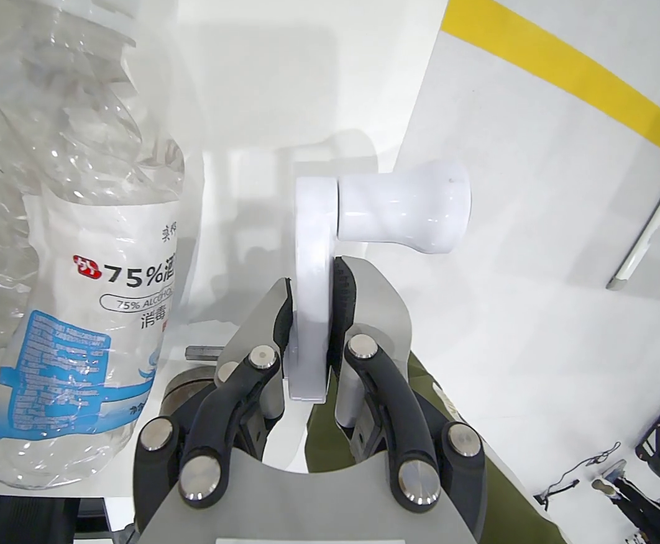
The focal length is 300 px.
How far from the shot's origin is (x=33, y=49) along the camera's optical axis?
0.093 meters

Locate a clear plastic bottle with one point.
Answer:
[58, 254]

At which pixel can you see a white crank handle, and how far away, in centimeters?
(402, 215), 10.3 centimeters

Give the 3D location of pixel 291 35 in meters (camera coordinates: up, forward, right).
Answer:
(0.089, 0.111, -0.015)

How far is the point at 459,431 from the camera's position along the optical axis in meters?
0.071

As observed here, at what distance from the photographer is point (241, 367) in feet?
0.269

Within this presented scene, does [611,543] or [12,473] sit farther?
[611,543]

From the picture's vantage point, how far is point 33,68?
95 mm

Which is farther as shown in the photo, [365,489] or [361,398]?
[361,398]

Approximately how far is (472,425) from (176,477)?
1.707 m

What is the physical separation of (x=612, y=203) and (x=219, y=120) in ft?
4.639

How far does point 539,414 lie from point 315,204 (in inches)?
79.05

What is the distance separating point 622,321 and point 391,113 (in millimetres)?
1908

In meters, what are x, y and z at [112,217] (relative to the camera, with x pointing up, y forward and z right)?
(0.015, 0.083, -0.063)

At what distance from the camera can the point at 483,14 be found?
0.701 metres

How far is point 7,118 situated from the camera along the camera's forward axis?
0.097m

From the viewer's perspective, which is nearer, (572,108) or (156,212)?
(156,212)

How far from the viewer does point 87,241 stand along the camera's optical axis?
0.083m

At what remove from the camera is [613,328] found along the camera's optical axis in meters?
1.402
